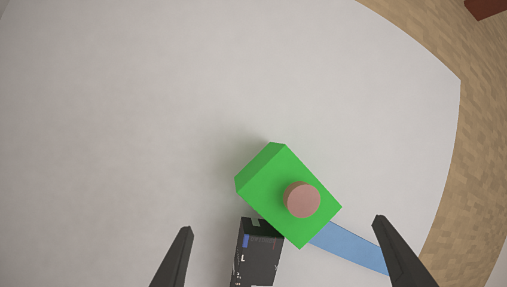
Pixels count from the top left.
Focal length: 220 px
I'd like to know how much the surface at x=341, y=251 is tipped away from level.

0 deg

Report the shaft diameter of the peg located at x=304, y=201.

22 millimeters

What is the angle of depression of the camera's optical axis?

83 deg

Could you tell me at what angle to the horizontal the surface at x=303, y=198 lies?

0 deg

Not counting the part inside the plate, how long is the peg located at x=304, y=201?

11 millimeters

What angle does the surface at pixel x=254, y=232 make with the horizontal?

88 deg

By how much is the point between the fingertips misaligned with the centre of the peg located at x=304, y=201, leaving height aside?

21 millimeters

